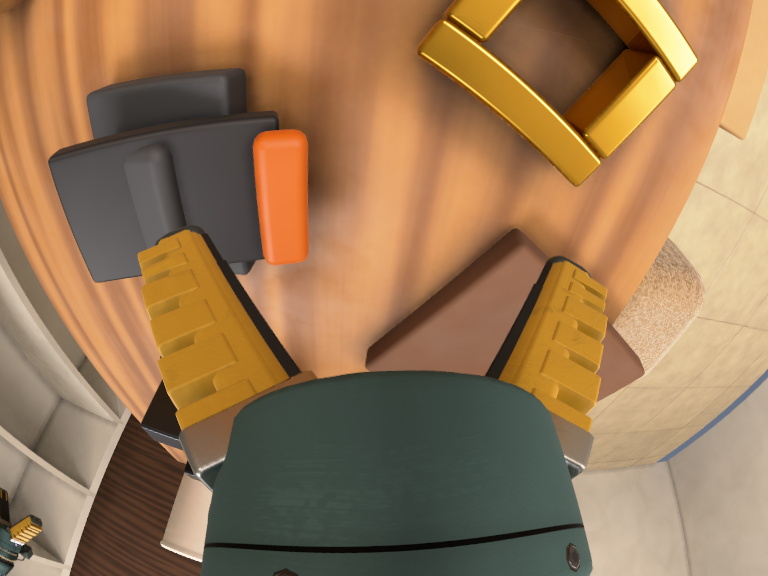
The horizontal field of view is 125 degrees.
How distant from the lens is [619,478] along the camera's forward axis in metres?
2.492

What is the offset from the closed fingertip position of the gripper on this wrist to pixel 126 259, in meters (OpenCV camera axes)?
(-0.138, -0.011, 0.036)

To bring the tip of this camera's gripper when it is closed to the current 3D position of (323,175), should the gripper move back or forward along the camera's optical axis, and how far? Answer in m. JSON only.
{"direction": "forward", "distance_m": 0.064}

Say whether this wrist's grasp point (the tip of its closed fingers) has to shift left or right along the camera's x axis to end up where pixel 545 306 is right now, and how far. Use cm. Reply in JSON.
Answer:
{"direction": "right", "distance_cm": 4.6}

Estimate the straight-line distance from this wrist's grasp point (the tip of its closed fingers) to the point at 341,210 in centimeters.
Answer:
9.0

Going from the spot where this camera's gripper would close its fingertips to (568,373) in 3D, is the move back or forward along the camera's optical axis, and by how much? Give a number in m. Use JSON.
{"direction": "back", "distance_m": 0.047}

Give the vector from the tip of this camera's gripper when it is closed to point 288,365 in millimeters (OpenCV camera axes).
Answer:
(-18, 20, -50)

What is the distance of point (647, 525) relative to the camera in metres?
2.086

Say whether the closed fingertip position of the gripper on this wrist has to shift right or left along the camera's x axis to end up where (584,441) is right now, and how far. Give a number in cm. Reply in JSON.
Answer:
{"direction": "right", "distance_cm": 4.0}

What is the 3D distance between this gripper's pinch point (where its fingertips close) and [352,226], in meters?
0.092

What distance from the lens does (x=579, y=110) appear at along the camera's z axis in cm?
13.2

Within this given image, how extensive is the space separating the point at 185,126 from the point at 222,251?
0.229 feet

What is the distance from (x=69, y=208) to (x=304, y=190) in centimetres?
12.5

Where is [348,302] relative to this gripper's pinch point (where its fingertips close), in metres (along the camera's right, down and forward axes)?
(-0.023, 0.015, 0.126)

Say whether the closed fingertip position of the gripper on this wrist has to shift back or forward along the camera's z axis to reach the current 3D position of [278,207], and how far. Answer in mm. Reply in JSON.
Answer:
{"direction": "forward", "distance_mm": 33}

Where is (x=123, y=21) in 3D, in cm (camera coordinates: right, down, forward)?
(-14.7, -15.0, 11.7)

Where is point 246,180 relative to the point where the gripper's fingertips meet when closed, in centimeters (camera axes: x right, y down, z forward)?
(-6.4, -4.6, 3.4)

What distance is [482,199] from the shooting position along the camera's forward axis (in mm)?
183

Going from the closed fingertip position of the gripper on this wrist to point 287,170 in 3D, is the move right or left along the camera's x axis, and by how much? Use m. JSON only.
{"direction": "left", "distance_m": 0.040}
